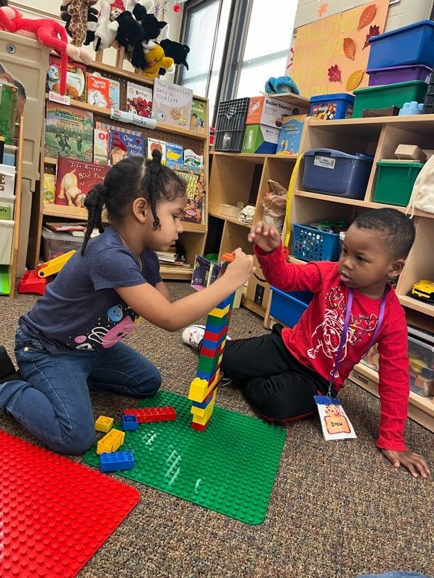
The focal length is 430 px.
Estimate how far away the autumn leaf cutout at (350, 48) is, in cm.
242.2
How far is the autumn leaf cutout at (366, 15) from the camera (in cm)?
232.0
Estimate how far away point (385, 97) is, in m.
1.72
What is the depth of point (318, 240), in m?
1.94
